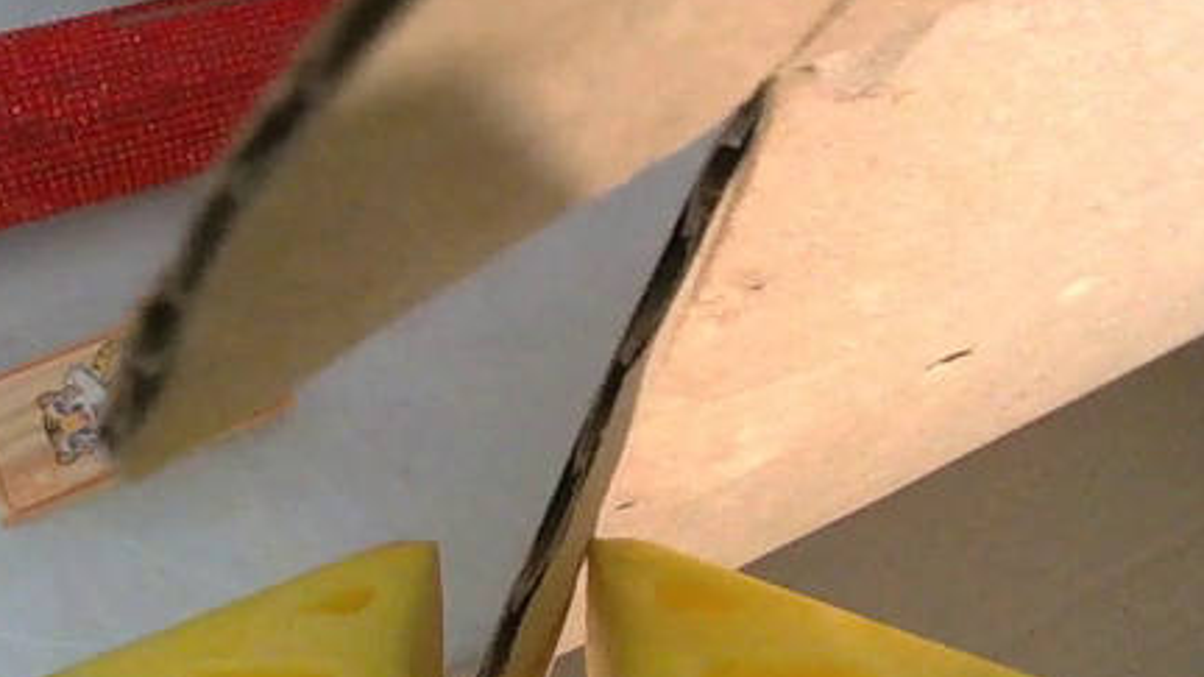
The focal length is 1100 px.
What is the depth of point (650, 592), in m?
0.079
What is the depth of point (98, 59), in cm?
20.7
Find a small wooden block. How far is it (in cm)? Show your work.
Position in the image: (34, 413)
Edge pixels: (36, 363), (86, 493)
Size in pixels = √((86 − 36)² + (493 − 363)²) = 139 px
True size ≈ 2.7 cm
Distance from the camera = focal length × true size ÷ size in pixels = 1100 × 2.7 ÷ 139 = 21.4 cm
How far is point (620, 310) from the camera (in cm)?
26.6
